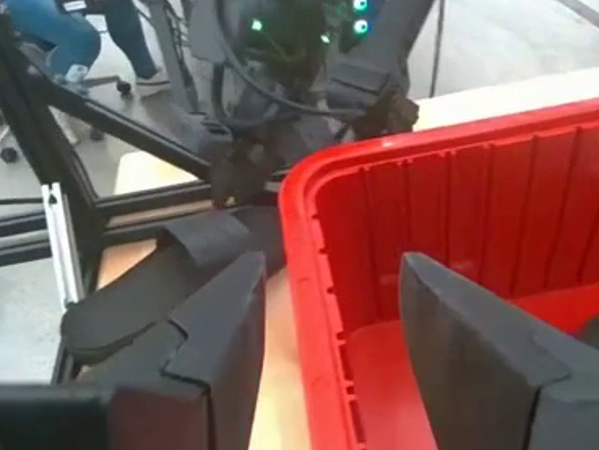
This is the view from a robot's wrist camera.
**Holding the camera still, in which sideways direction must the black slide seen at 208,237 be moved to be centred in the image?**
Right.

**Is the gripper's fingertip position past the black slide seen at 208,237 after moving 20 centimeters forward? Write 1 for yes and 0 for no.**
0

